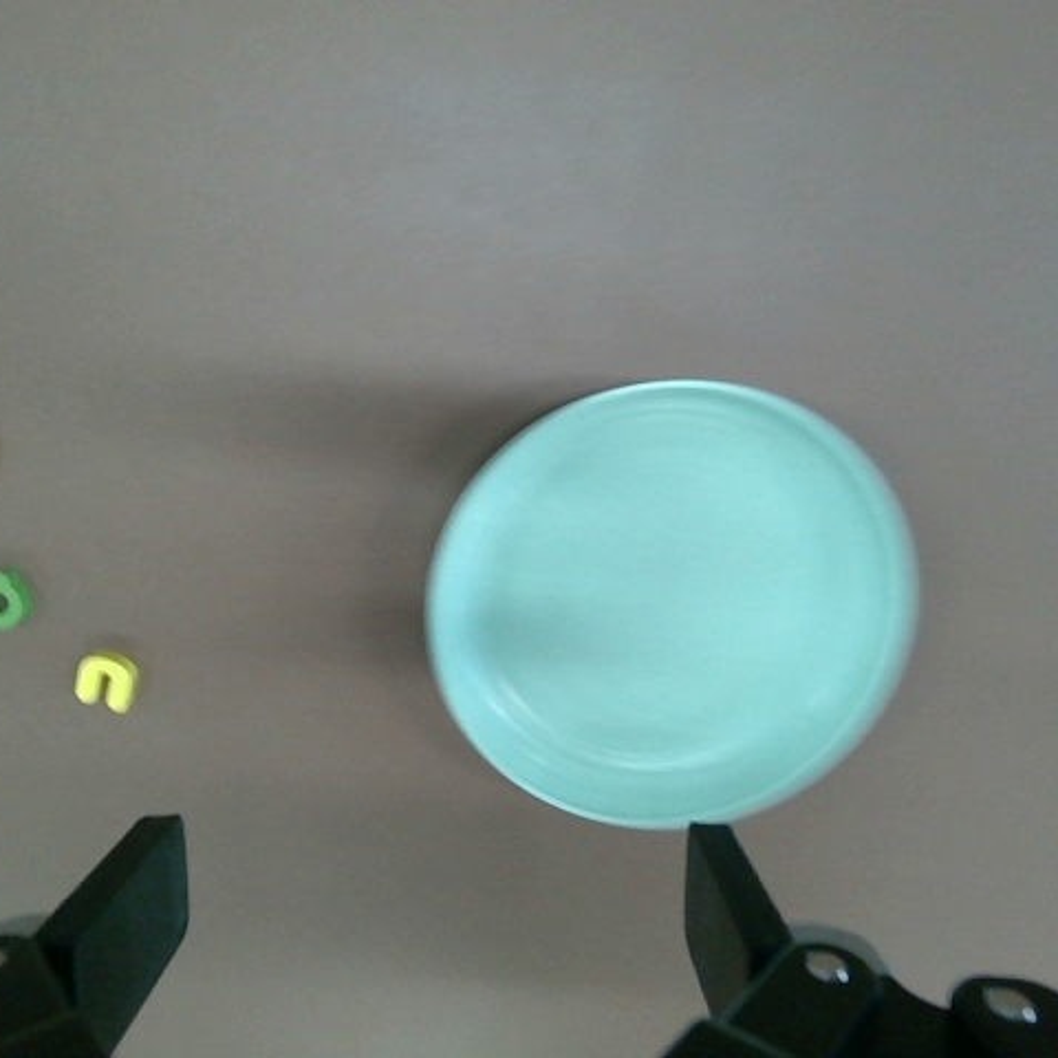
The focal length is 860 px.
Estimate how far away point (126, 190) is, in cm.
33.4
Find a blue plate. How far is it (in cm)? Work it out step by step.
Location: (675, 578)
Endpoints: (428, 605), (915, 605)
Apparent size = 915 - 428 = 487 px
Physical size ≈ 20.2 cm
Depth = focal length × physical size / apparent size = 860 × 20.2 / 487 = 35.7 cm
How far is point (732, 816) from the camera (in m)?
0.381
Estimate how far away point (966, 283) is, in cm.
34.0
